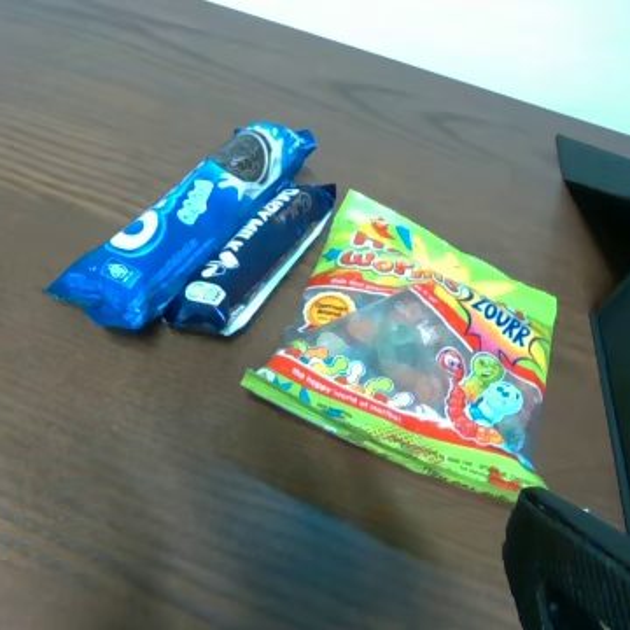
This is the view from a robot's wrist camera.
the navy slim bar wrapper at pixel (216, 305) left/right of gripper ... left
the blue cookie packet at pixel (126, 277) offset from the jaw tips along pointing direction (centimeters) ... 15.9
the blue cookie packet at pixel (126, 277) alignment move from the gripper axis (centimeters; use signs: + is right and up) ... [-5.0, -2.2]
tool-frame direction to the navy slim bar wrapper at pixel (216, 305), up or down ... down
